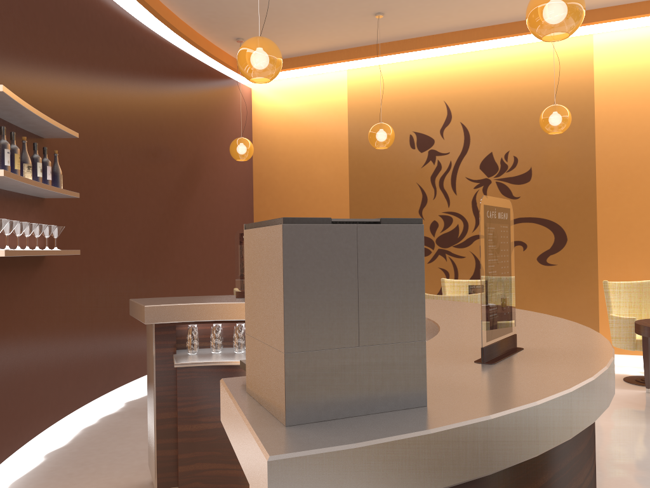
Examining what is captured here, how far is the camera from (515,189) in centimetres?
699

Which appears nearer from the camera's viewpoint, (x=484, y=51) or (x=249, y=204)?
(x=484, y=51)

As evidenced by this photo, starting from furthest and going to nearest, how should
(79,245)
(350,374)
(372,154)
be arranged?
(372,154) → (79,245) → (350,374)

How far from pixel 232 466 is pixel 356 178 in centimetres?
538

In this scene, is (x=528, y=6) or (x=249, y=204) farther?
(x=249, y=204)

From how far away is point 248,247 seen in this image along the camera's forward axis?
1.11 m

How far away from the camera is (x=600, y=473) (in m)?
3.42

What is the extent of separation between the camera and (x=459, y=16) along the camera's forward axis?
6408 mm

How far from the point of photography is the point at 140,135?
19.2 ft

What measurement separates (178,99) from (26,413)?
13.2 ft

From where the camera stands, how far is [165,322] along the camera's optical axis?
10.00 feet

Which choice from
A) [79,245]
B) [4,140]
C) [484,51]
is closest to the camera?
[4,140]

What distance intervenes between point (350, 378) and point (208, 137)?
6717mm

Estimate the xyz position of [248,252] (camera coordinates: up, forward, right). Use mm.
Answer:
(-17, 1111, -151)

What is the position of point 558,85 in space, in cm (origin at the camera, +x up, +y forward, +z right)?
(191, 680, 283)

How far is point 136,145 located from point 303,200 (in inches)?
112

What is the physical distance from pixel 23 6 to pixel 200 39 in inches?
122

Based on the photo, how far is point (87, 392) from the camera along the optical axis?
4.80m

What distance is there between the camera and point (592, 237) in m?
6.66

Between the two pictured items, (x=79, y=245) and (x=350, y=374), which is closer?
(x=350, y=374)

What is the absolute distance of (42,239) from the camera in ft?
13.5

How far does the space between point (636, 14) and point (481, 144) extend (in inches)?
83.7

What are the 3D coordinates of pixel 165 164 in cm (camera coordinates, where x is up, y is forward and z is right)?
(90, 634, -180)
